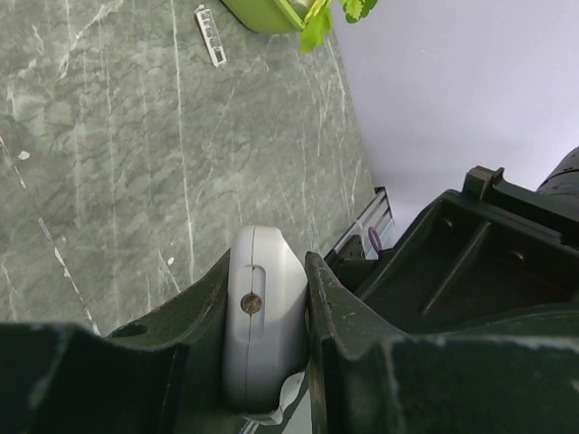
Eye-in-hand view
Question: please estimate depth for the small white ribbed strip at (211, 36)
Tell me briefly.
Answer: I'd estimate 423 mm.

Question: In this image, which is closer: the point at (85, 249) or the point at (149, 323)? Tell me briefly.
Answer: Pretty sure it's the point at (149, 323).

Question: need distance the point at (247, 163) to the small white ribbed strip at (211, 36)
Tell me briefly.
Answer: Somewhere around 142 mm.

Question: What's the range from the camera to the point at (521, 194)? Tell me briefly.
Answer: The point at (521, 194) sits about 166 mm away.

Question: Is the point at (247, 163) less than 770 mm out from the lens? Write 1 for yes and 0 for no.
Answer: 1

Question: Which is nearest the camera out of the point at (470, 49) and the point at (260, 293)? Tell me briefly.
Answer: Closer: the point at (260, 293)

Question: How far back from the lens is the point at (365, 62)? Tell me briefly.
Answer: 736 mm from the camera.

